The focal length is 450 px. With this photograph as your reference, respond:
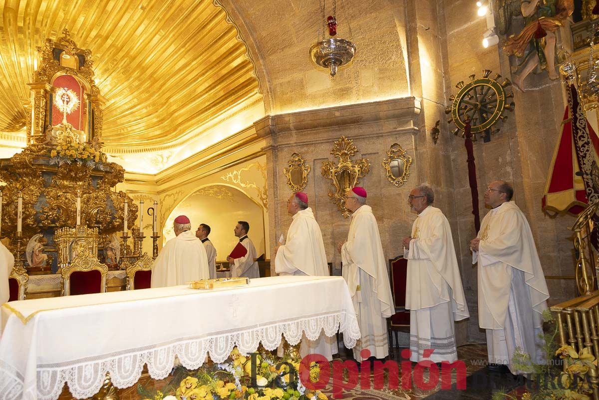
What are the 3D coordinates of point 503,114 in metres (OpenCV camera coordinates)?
(2.78, -1.16, 6.09)

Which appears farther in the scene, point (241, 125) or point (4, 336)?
point (241, 125)

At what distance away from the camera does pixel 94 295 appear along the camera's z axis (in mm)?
2996

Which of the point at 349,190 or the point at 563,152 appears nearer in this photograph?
the point at 563,152

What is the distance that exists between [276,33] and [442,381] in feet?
18.2

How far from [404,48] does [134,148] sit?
28.0ft

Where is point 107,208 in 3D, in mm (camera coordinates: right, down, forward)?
(-3552, 152, 8258)

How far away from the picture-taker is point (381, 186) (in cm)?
640

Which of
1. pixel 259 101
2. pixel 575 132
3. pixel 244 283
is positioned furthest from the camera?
pixel 259 101

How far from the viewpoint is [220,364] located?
293 cm

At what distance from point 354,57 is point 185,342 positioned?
5.39 m

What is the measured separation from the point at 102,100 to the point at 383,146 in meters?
6.14

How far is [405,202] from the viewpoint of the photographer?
20.4ft

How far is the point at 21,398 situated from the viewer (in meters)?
2.19

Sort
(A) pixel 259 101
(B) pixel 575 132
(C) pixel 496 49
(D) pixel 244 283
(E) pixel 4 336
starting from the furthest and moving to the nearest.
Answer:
1. (A) pixel 259 101
2. (C) pixel 496 49
3. (B) pixel 575 132
4. (D) pixel 244 283
5. (E) pixel 4 336

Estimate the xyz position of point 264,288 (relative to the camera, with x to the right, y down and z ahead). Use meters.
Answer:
(-0.24, 0.61, 3.09)

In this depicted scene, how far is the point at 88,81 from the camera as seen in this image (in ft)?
29.9

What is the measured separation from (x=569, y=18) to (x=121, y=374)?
641cm

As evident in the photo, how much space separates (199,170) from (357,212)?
20.4 feet

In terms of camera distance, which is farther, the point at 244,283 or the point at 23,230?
the point at 23,230

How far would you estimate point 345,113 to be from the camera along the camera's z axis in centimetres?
656

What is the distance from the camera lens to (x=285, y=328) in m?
3.16

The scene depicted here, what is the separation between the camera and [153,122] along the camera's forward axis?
11812mm
